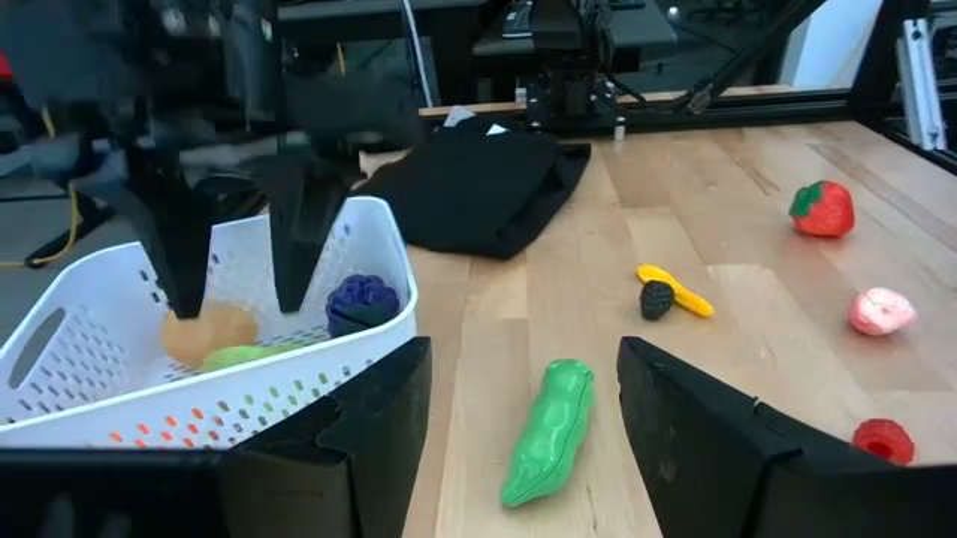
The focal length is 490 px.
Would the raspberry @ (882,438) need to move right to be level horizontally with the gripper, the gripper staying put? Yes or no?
No.

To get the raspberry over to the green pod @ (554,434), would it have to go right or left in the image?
Left.

